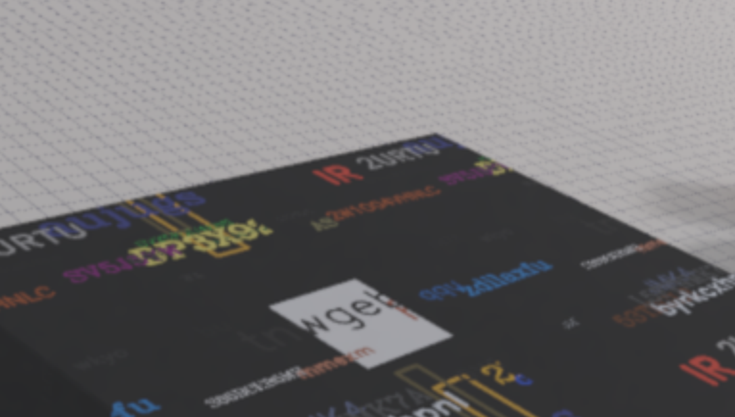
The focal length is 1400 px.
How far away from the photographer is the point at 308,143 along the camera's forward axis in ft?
2.35

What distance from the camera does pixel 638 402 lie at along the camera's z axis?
0.42 meters

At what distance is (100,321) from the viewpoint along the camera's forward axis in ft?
1.40

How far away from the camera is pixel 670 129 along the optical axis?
82.7cm

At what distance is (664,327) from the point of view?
1.560 ft

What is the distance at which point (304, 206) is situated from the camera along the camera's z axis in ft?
1.72

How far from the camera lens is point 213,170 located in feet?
2.19

